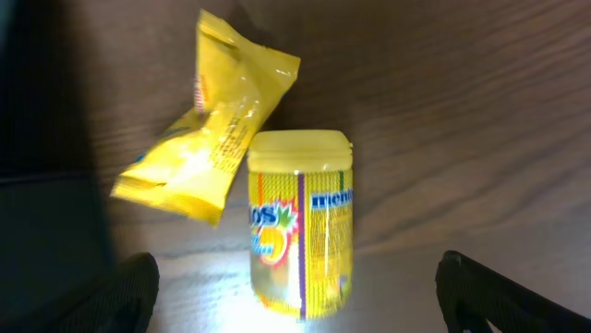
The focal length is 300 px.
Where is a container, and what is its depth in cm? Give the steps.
Pixel: (300, 160)
Endpoints: (250, 226), (351, 223)
Size in the image = sqrt((351 - 250)^2 + (226 - 223)^2) = 101 px
True size ≈ 5.1 cm
Depth = focal length * true size / size in the image = 300 * 5.1 / 101 = 15.1 cm
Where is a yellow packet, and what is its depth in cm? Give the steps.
Pixel: (177, 179)
Endpoints: (166, 209), (250, 42)
Size in the image = sqrt((250 - 166)^2 + (209 - 42)^2) = 187 px
True size ≈ 10.6 cm
Depth = focal length * true size / size in the image = 300 * 10.6 / 187 = 17.0 cm
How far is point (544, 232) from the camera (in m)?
0.194
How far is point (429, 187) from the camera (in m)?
0.195
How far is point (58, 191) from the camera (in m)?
0.203
